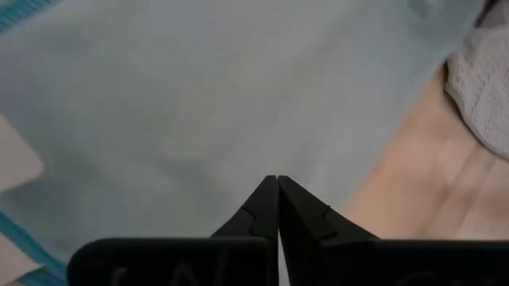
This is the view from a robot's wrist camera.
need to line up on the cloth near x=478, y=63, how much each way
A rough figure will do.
Correction is 19 cm to the right and 5 cm up.
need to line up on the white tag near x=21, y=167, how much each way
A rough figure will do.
Correction is 10 cm to the left and 2 cm up.
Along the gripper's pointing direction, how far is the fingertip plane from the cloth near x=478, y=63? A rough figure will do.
15 cm ahead.
